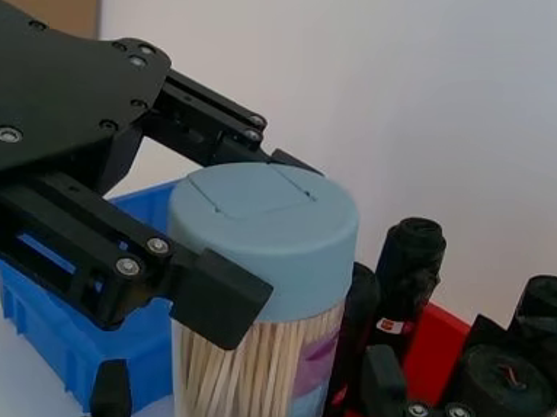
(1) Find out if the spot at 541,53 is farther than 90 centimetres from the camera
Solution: No.
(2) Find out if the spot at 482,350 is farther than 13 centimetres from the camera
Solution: Yes.
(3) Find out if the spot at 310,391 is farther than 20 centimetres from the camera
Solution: No.
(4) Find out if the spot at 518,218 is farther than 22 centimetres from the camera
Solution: Yes.
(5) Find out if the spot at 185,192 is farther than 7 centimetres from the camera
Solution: Yes.
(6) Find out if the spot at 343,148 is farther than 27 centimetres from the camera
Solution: Yes.
